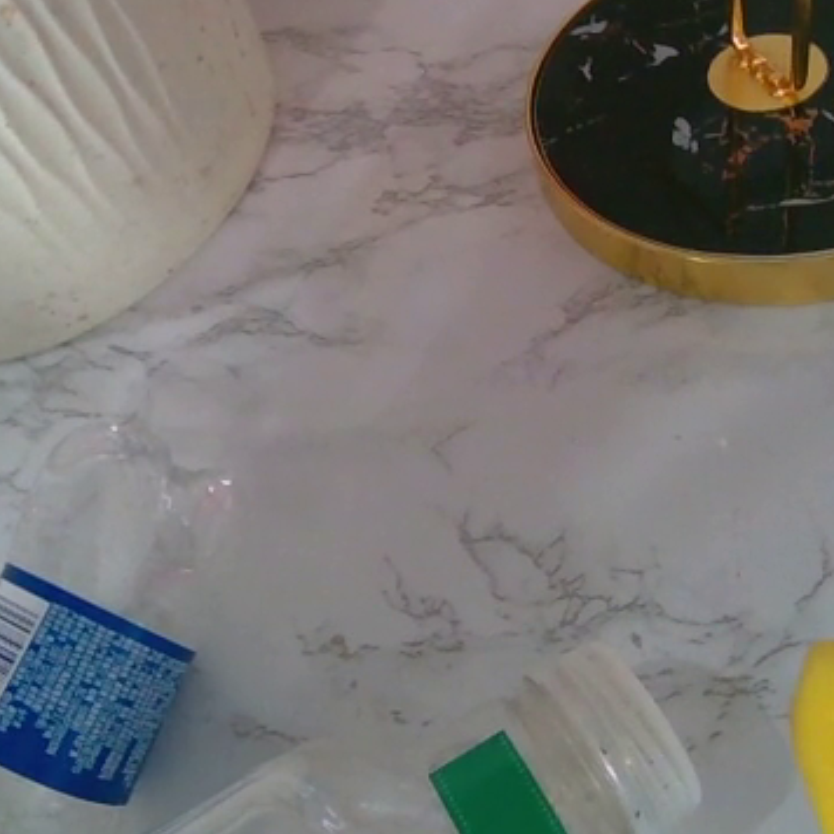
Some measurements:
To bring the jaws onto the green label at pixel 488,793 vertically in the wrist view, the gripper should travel 9.0 centimeters down.
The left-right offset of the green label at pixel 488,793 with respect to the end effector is 3.0 centimeters right.
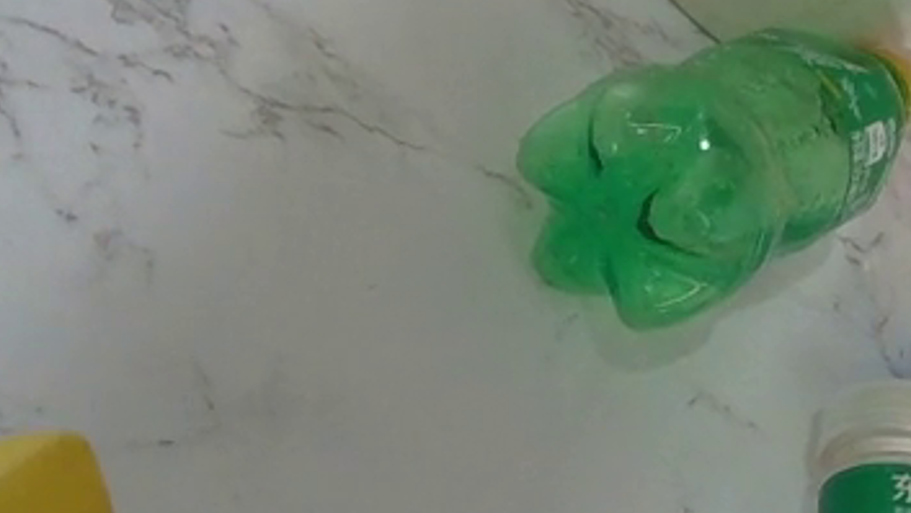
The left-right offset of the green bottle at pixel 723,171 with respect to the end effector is 2.4 centimeters right.
